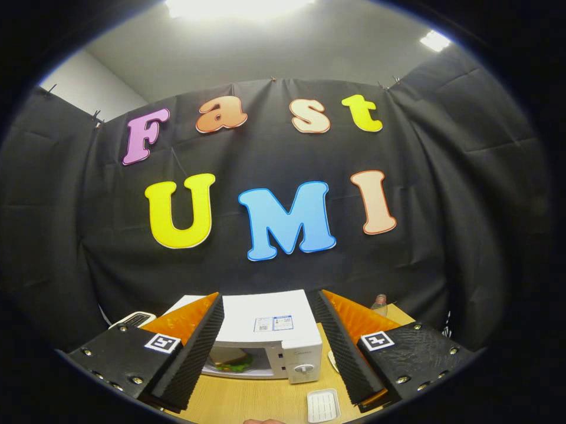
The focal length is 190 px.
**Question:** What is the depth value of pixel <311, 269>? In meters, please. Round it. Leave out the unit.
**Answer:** 0.69

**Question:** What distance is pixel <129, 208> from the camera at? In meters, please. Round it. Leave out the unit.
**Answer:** 0.60

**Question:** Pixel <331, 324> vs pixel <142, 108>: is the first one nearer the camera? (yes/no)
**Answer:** Yes

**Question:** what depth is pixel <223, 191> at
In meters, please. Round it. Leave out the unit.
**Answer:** 0.67

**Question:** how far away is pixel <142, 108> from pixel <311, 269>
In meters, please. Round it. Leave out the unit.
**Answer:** 1.21

